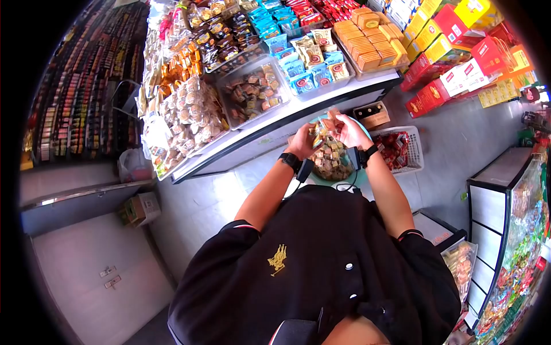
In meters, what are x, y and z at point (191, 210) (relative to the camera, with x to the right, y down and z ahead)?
(-1.191, 0.352, 1.823)

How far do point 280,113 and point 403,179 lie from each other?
1296mm

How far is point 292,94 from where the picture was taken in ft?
2.318

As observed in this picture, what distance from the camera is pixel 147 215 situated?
6.286 feet

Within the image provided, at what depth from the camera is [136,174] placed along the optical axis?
1658mm

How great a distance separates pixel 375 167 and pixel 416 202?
132.9 centimetres

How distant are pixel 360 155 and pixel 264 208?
0.303m

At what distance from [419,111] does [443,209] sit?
38.24 inches

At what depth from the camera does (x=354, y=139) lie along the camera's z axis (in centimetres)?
49.9

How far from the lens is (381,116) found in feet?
3.537

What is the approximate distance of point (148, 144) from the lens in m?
0.825

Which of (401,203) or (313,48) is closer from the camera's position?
(401,203)

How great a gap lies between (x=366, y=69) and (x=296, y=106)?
0.379 m

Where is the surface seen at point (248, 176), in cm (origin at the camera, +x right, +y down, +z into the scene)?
(-40.8, -4.2, 158.5)

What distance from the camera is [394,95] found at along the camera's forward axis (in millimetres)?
1432

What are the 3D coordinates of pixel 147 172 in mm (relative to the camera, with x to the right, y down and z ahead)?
(-2100, -120, 1920)

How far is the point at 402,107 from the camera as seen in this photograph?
1.392 meters

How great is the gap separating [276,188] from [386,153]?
47.47 inches

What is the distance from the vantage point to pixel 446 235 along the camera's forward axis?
0.868 m
